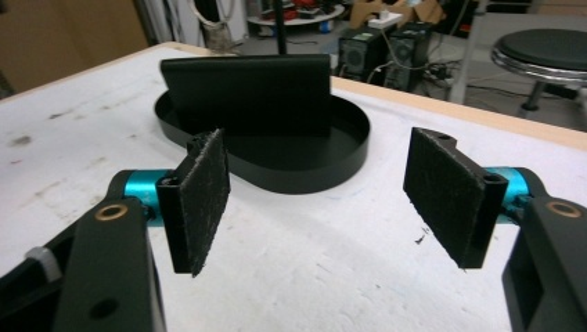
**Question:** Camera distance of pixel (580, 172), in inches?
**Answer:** Around 11.2 inches

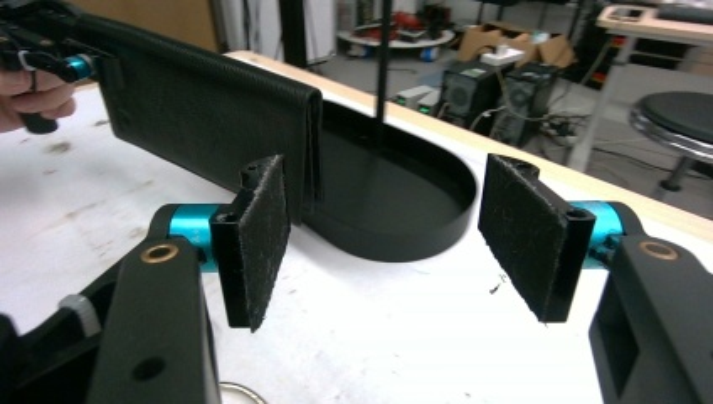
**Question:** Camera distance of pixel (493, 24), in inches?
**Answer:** Around 98.3 inches

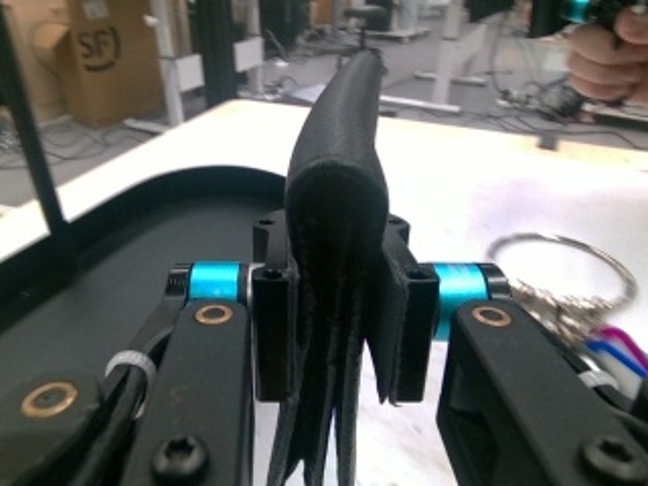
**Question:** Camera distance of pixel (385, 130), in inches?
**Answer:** Around 21.1 inches

